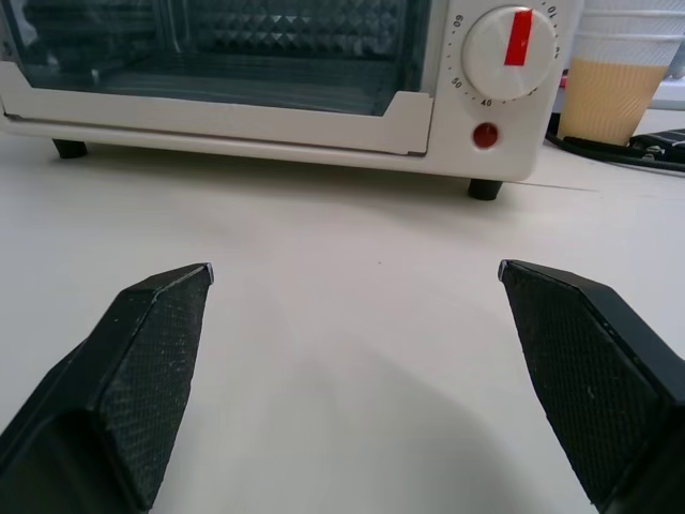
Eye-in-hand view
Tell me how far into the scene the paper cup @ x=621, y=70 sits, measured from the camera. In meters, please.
0.34 meters.
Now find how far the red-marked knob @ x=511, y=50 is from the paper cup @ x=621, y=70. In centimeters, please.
21 centimeters.
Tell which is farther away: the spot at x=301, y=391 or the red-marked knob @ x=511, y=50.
The red-marked knob @ x=511, y=50.
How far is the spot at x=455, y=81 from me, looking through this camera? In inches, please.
9 inches.
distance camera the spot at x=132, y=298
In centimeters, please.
7 centimeters.
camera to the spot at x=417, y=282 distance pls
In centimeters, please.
19 centimeters.
